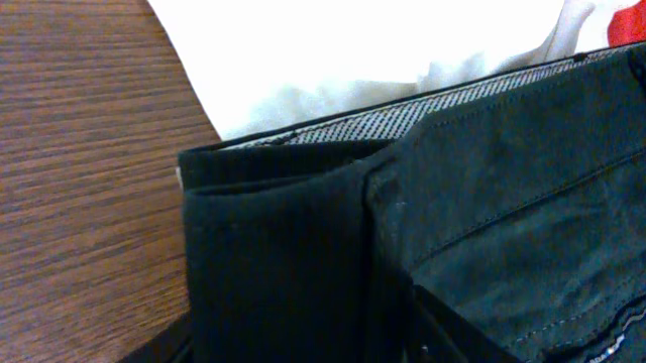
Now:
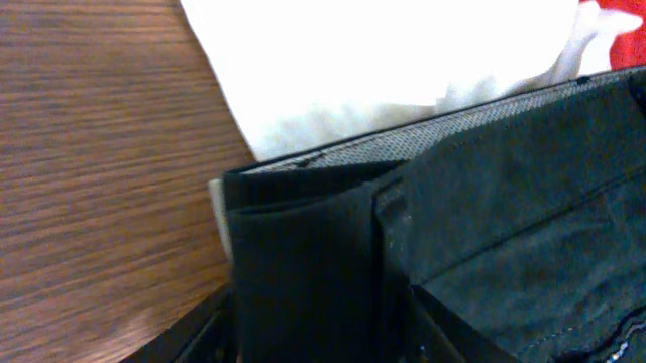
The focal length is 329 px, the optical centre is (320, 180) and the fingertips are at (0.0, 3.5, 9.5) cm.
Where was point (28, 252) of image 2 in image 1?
out of view
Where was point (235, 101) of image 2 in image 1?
[197, 79]
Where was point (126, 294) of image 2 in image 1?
[73, 291]
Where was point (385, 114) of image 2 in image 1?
[361, 94]
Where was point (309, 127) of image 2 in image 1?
[280, 109]
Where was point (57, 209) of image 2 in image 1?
out of view
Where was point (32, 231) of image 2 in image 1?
out of view
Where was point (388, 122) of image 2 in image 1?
[365, 102]
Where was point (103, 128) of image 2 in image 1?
[46, 108]
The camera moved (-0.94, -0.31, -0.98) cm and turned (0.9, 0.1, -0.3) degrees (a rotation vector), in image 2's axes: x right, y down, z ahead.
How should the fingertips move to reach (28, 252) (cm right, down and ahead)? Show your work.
Match in image 1: out of view, so can't triangulate
Depth by eye ≈ 9.0 cm
Right of the camera = (x - centre x) × depth / focal length = (28 - 320) × 9.0 / 329 = -8.0 cm
Down from the camera = (y - centre y) × depth / focal length = (252 - 180) × 9.0 / 329 = 2.0 cm
From the fingertips = (right, down, depth) - fingertips = (-8.0, 2.0, 9.0) - (0.0, 3.5, 9.5) = (-8.0, -1.5, -0.5) cm
Would closing now pinch that exact spot? no
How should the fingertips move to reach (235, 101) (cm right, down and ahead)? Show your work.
Match in image 1: (197, 79)
Lens distortion: small
Without the rotation = (197, 79) rotated by (-0.9, -0.1, 0.3) degrees = (197, 84)
Disparity in x = 197 - 235 = -38 px
Pixels from centre = 197 - 320 = -123 px
Depth = (focal length × move right - pixels from centre × move ahead) / disparity = (329 × (-0.94) - (-123) × (-0.98)) / (-38) = (-309.26 - 120.54) / (-38) = -429.8 / (-38) = 11.3 cm
Right of the camera = (x - centre x) × depth / focal length = (235 - 320) × 11.3 / 329 = -2.9 cm
Down from the camera = (y - centre y) × depth / focal length = (101 - 180) × 11.3 / 329 = -2.7 cm
From the fingertips = (right, down, depth) - fingertips = (-2.9, -2.7, 11.3) - (0.0, 3.5, 9.5) = (-2.9, -6.2, 1.8) cm
Would closing now pinch that exact spot? no
